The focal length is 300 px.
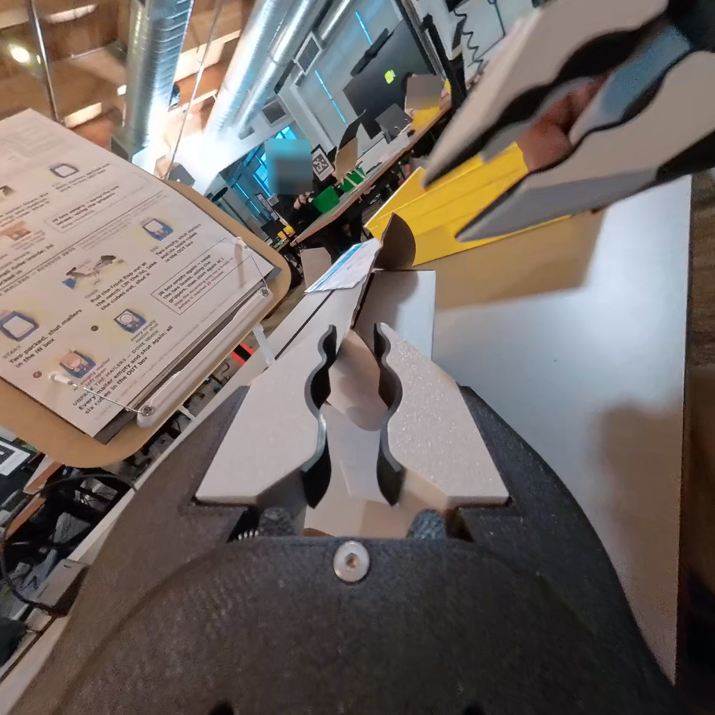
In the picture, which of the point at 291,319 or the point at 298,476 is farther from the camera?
the point at 291,319

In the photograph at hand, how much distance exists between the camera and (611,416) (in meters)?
0.179

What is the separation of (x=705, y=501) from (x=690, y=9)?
0.263 metres

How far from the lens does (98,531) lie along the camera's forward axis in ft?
1.804

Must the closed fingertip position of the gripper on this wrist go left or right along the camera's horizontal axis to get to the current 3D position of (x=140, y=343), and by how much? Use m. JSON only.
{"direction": "left", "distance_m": 0.238}

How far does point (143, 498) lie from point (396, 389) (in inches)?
2.73

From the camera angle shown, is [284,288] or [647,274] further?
[284,288]

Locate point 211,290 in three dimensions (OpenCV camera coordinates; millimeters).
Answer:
(-183, -84, 377)

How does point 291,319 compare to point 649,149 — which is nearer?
point 649,149

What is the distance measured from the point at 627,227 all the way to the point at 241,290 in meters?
0.420

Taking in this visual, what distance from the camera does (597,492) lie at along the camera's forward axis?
0.520 feet

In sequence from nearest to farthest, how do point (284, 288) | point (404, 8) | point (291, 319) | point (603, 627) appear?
point (603, 627) < point (284, 288) < point (291, 319) < point (404, 8)

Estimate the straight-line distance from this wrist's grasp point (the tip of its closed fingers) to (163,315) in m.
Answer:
0.299

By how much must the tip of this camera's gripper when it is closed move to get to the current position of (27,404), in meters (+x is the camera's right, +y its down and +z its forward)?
(-0.313, 0.059, 0.132)

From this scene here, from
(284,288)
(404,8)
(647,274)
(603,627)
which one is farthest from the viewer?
(404,8)

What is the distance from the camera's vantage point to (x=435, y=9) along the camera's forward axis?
4.974 m

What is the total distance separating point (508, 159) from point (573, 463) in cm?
32.1

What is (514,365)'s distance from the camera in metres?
0.249

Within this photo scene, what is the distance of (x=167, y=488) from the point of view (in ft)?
0.214

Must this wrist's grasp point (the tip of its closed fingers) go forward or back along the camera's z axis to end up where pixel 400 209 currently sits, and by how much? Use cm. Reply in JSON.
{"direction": "forward", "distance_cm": 29.1}

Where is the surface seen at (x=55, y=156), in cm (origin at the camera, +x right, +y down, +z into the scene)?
(-40.1, -26.6, 39.8)

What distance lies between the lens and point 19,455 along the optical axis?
74.26 inches

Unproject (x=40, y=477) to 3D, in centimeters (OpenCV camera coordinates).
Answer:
(-133.9, 50.8, 126.5)

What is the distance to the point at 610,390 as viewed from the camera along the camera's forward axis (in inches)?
7.47

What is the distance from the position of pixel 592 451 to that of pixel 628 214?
0.859ft

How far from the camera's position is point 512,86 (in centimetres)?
10.3

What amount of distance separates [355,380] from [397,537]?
13.2 centimetres
